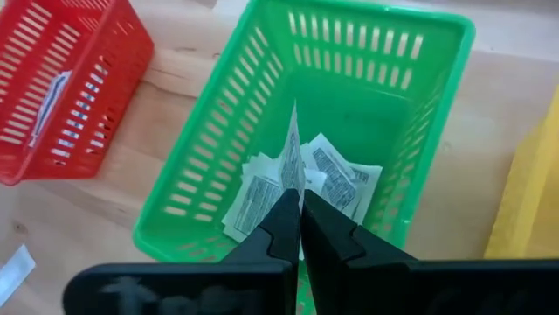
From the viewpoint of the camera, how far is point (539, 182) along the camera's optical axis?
0.099 metres

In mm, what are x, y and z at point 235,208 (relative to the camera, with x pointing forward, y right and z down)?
(173, -26, 31)

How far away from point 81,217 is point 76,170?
0.127 feet

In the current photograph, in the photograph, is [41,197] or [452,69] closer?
[452,69]

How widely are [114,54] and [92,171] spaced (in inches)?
3.56

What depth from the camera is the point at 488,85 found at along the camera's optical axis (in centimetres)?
16.6

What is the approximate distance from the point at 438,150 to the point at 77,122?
23.2 centimetres

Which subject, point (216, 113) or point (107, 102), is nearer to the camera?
point (216, 113)

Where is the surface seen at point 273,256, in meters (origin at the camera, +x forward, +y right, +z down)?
(0.061, -0.001, 0.021)

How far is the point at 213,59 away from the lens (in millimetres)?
226

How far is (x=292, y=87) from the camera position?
7.76 inches

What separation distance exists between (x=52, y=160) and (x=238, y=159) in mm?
123

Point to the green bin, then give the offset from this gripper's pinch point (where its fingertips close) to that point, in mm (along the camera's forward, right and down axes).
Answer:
[218, 166], offset (62, -46, -13)

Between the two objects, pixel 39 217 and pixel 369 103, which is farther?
pixel 39 217

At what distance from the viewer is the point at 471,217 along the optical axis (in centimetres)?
15.0

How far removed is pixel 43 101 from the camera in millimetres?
254

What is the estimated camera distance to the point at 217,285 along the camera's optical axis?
0.117 ft

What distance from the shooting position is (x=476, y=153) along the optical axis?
158mm
